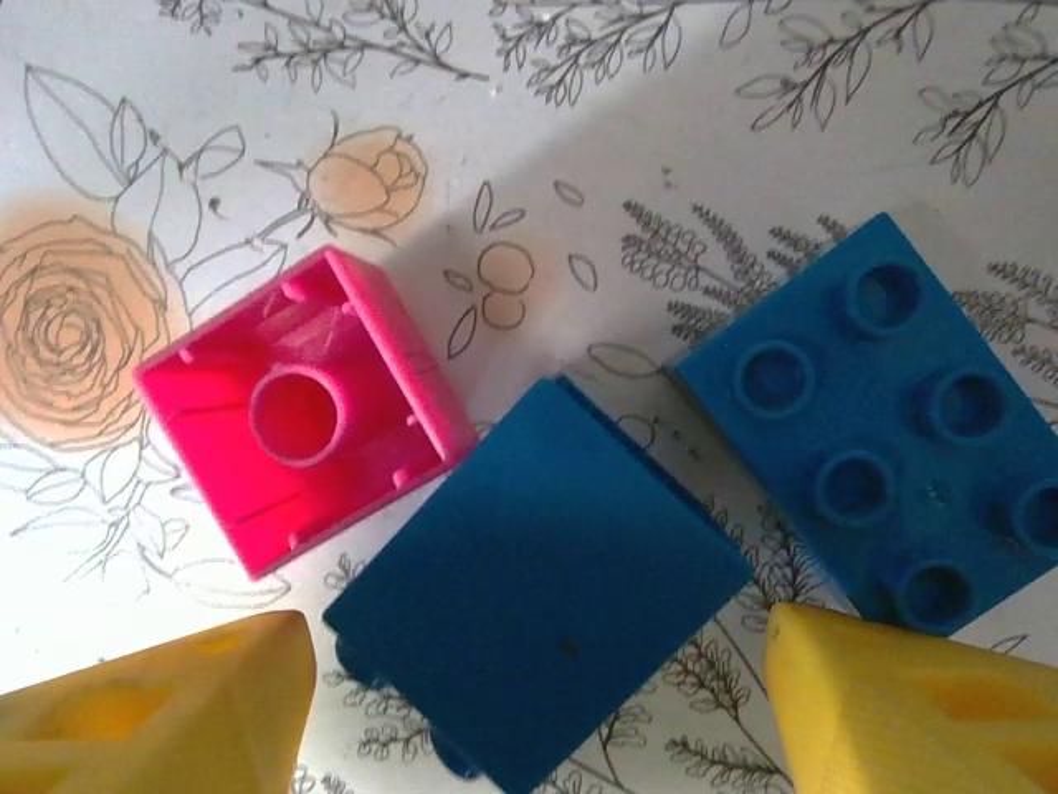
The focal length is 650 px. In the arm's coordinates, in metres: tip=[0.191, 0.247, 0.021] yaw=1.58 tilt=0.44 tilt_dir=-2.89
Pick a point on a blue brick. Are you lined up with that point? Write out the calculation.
Blue brick: at (546, 596)
Where the gripper would land: (542, 642)
Offset right in the image ≈ 0.003 m
Offset up in the image ≈ 0.014 m
Image right, in the arm's axes = (cos(yaw), sin(yaw)) = (cos(1.58), sin(1.58)) = (-0.009, 1.000)
Image up, in the arm's axes = (-sin(yaw), cos(yaw)) = (-1.000, -0.009)
Move = offset right · image right + offset up · image up = 0.003 · (-0.009, 1.000) + 0.014 · (-1.000, -0.009) = (-0.014, 0.003) m
Goal = tip + move = (0.191, 0.247) + (-0.014, 0.003) = (0.177, 0.250) m
Distance to move = √((-0.014)² + 0.003²) = 0.014 m
Lined up (within 0.02 m)? 0.014 < 0.02, so yes
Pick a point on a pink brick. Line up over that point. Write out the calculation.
Pink brick: at (298, 414)
Where the gripper would land: (542, 642)
Offset right in the image ≈ -0.032 m
Offset up in the image ≈ 0.033 m
Image right, in the arm's axes = (cos(yaw), sin(yaw)) = (cos(1.58), sin(1.58)) = (-0.009, 1.000)
Image up, in the arm's axes = (-sin(yaw), cos(yaw)) = (-1.000, -0.009)
Move = offset right · image right + offset up · image up = -0.032 · (-0.009, 1.000) + 0.033 · (-1.000, -0.009) = (-0.033, -0.032) m
Goal = tip + move = (0.191, 0.247) + (-0.033, -0.032) = (0.158, 0.215) m
Distance to move = √((-0.033)² + (-0.032)²) = 0.046 m
Lined up to begin with (within 0.02 m)? 0.046 ≥ 0.02, so no
